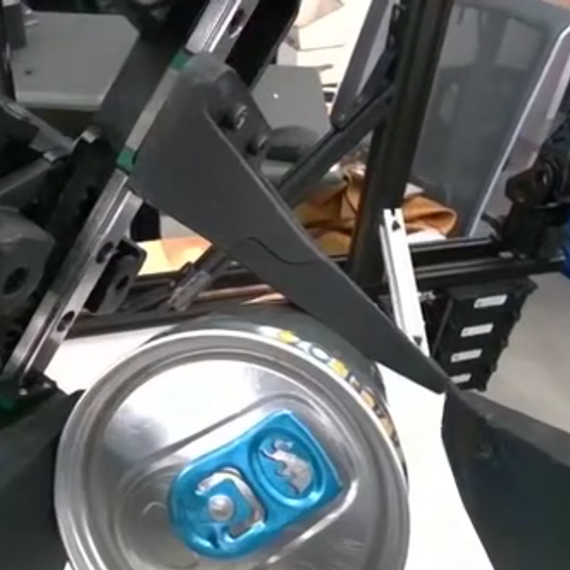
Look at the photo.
what's the in-plane offset to the can located at (233, 514) from the tool tip's line
=> left: 8 mm, down: 1 mm
